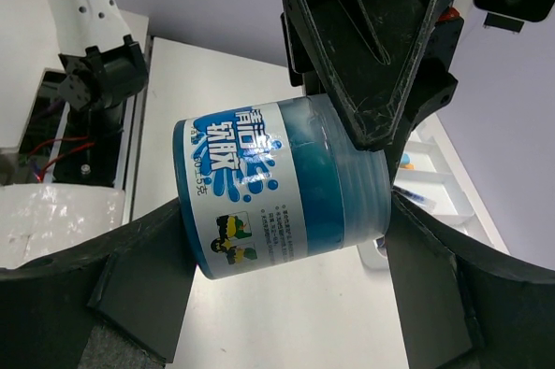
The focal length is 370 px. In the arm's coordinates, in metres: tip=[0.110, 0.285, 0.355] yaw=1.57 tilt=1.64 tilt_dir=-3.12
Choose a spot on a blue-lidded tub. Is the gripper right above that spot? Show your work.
Blue-lidded tub: at (277, 187)
Going straight down, the gripper lands at: (293, 198)
Gap right in the image ≈ -0.014 m
Gap up in the image ≈ -0.016 m (as if seen from straight overhead; perspective puts the point's pixel above the landing spot)
Image right, in the arm's axes = (cos(yaw), sin(yaw)) = (cos(1.57), sin(1.57)) = (0.001, 1.000)
Image up, in the arm's axes = (-sin(yaw), cos(yaw)) = (-1.000, 0.001)
Move = gap right · image right + gap up · image up = -0.014 · (0.001, 1.000) + (-0.016) · (-1.000, 0.001) = (0.016, -0.014) m
New position = tip + move = (0.110, 0.285) + (0.016, -0.014) = (0.126, 0.271) m
Distance to move = √(0.016² + (-0.014)²) = 0.021 m
Lined up (within 0.02 m)? 0.021 ≥ 0.02, so no
